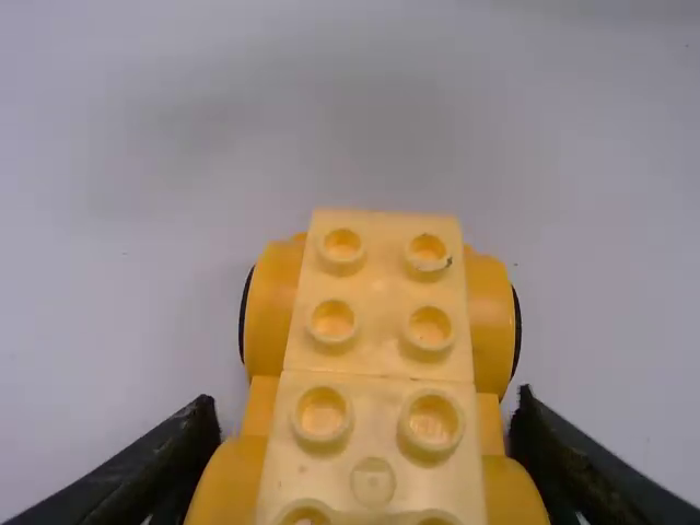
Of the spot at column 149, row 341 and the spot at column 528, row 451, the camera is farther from the spot at column 149, row 341.
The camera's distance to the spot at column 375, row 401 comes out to sixty-five millimetres.
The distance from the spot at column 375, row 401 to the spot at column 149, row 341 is seventy-seven millimetres.
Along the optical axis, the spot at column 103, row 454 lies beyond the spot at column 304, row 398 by thirty-three millimetres.
